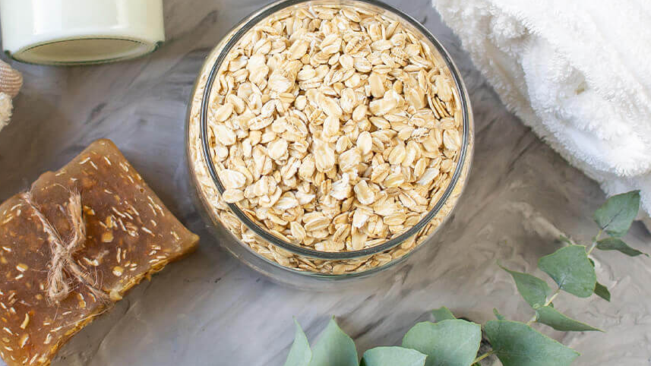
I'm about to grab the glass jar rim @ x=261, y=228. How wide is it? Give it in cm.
9.2 cm
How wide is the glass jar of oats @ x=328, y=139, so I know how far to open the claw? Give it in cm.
9.9 cm
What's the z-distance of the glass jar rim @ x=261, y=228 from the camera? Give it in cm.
36.0 cm
